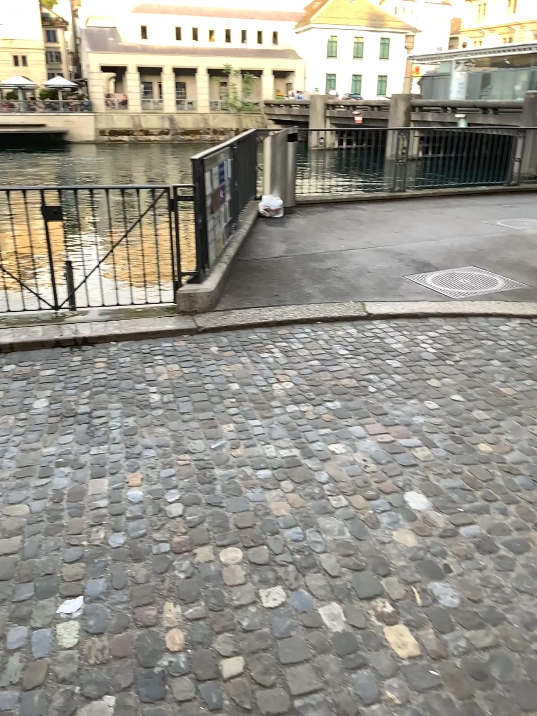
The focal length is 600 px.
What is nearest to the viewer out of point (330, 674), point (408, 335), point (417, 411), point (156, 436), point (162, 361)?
point (330, 674)

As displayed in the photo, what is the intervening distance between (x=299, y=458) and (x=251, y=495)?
367 millimetres

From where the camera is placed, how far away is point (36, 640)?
72.4 inches

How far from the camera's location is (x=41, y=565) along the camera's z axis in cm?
217

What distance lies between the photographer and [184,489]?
103 inches

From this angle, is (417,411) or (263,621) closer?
(263,621)

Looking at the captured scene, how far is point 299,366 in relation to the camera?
13.0 feet

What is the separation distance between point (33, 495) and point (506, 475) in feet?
6.83

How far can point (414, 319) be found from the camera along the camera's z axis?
15.9 ft

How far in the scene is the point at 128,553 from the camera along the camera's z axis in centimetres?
223

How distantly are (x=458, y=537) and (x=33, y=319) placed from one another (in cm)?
374

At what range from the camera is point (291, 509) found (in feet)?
8.11

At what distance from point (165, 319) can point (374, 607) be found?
11.0 feet

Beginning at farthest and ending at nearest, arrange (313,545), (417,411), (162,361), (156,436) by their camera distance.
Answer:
(162,361)
(417,411)
(156,436)
(313,545)

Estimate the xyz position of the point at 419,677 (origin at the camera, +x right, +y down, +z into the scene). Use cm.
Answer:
(42, 91, 169)

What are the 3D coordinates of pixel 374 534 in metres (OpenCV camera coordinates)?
(0.41, 0.69, 2.30)

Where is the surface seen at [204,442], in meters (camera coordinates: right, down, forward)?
(-0.33, 0.43, 3.02)

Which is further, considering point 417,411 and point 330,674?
point 417,411

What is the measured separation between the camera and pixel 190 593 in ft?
6.66

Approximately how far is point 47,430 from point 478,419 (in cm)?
229

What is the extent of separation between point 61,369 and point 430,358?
2.48 meters

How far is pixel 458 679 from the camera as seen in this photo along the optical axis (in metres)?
1.68

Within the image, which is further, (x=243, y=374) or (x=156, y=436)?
(x=243, y=374)
